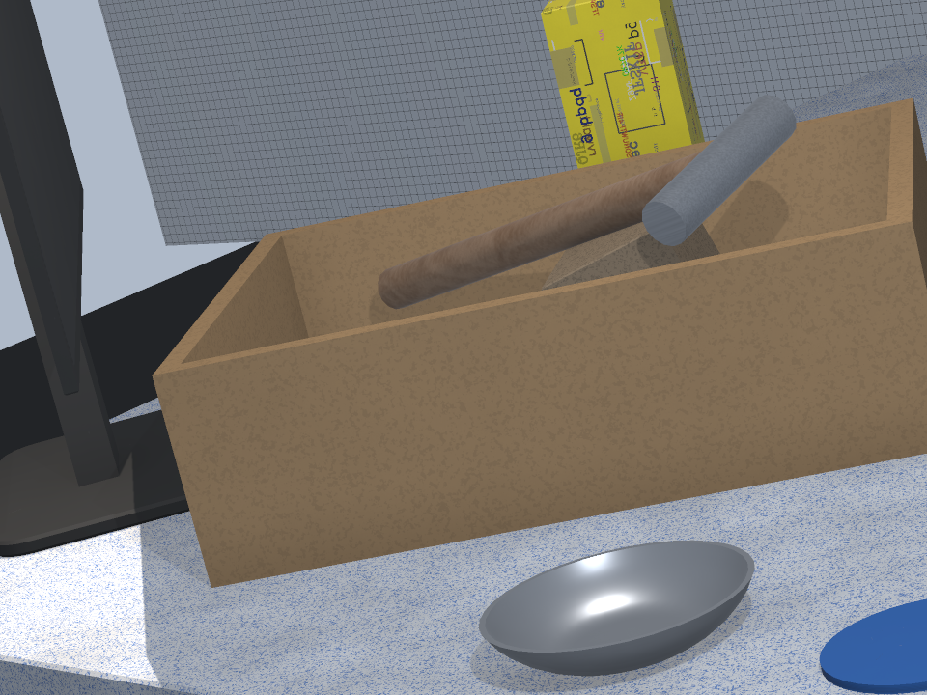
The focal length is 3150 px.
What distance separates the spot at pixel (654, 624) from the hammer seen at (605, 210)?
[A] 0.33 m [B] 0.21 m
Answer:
[A]
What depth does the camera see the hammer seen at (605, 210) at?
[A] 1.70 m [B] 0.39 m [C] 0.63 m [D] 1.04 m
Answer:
[A]
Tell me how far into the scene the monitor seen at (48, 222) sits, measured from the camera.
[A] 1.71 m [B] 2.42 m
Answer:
[A]
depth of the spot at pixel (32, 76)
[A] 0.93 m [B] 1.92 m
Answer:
[B]
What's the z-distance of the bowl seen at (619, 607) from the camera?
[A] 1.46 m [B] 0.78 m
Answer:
[A]
